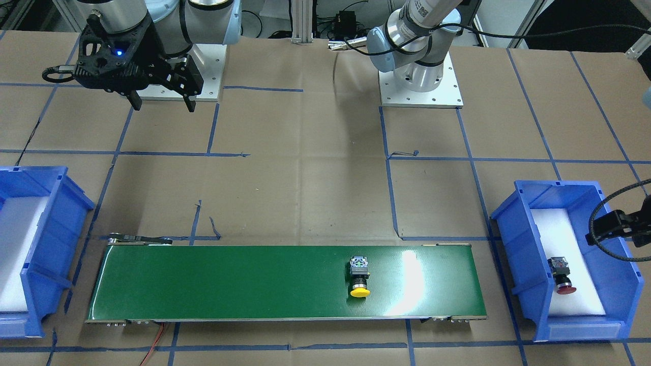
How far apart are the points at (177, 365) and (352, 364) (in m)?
0.353
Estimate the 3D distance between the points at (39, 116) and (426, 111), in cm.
111.9
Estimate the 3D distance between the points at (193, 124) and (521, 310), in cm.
95.9
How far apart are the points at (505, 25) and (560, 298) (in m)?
2.443
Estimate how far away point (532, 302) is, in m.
0.761
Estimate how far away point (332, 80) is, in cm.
112.1
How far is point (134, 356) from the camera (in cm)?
71.3
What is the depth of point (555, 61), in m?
1.221
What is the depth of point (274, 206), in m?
0.893
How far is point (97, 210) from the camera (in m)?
0.862
